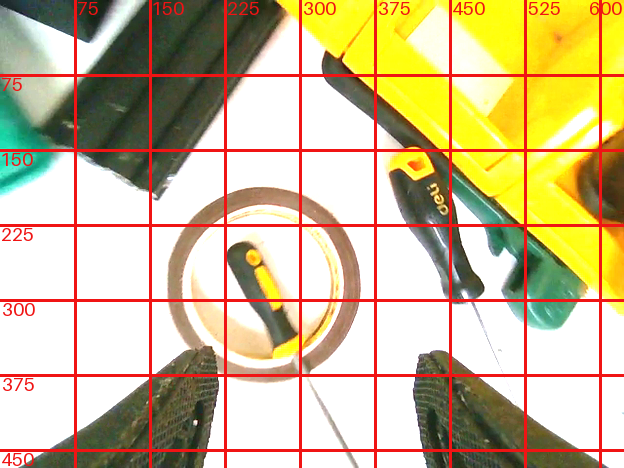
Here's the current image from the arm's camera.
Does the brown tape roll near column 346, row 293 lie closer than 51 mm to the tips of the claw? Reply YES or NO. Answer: NO
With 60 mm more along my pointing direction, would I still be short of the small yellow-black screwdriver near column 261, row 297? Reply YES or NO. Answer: YES
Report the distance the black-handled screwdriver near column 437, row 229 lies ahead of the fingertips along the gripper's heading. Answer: ~124 mm
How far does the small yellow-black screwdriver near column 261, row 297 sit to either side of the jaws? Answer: left 29 mm
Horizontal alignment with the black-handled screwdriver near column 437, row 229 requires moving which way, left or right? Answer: right
